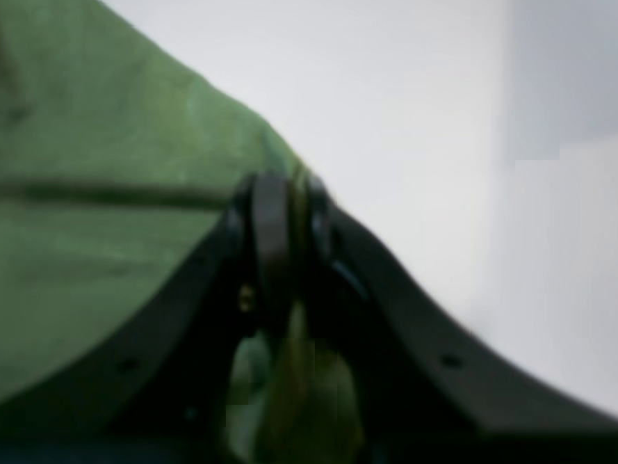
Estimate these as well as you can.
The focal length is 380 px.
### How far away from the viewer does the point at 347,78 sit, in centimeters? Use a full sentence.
From the viewpoint of this photo, the point at 347,78 is 13.0cm away.

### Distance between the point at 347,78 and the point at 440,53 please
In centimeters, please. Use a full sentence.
Going straight from the point at 347,78 to the point at 440,53 covers 3.2cm.

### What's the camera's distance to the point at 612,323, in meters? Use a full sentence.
The camera is separated from the point at 612,323 by 0.114m.

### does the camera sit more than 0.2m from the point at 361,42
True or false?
false

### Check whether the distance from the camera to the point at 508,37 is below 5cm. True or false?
false

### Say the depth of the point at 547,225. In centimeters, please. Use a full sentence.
From the lens, the point at 547,225 is about 12.0cm away.

